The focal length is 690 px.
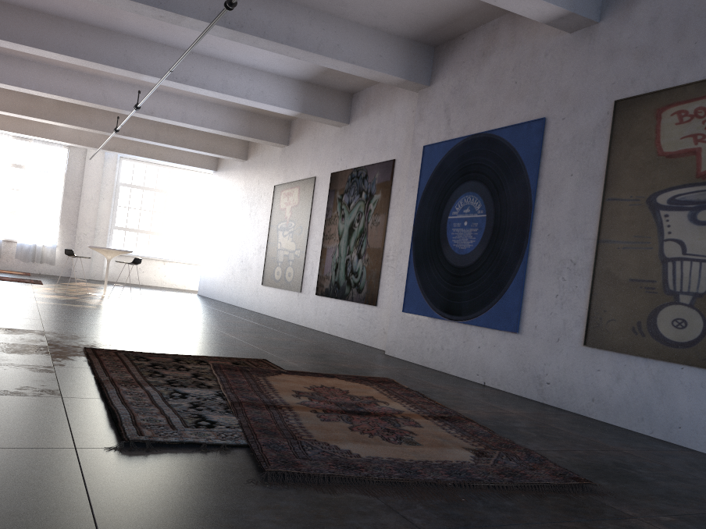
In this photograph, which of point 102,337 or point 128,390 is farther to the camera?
point 102,337

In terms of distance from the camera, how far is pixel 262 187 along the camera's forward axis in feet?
50.6

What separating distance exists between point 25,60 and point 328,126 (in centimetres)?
528

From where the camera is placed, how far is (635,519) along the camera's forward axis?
295 centimetres

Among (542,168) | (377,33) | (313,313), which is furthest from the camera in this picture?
(313,313)

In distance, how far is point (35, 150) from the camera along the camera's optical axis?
1992 cm

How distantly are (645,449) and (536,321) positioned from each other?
2029 millimetres

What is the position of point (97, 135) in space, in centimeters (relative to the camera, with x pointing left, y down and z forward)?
(655, -330, 1802)

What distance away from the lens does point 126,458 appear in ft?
9.71

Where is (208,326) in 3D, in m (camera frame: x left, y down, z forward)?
(2.04, 0.88, 9.80)

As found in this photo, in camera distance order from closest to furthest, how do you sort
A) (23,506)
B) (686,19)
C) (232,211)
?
(23,506) < (686,19) < (232,211)

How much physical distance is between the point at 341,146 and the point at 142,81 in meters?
3.88

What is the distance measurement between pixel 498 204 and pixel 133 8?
440 centimetres

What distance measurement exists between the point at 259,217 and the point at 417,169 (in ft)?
23.2

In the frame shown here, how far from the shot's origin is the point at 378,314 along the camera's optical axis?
977 centimetres

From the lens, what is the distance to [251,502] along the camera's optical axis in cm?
259

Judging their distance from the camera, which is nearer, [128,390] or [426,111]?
[128,390]

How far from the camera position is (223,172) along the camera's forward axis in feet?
61.1

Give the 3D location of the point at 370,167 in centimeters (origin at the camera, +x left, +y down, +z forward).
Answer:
(-27, -148, 1058)

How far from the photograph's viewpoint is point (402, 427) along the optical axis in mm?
4174

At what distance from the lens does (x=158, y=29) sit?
9601mm

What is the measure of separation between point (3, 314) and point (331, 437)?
234 inches

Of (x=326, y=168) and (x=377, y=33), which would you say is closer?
(x=377, y=33)
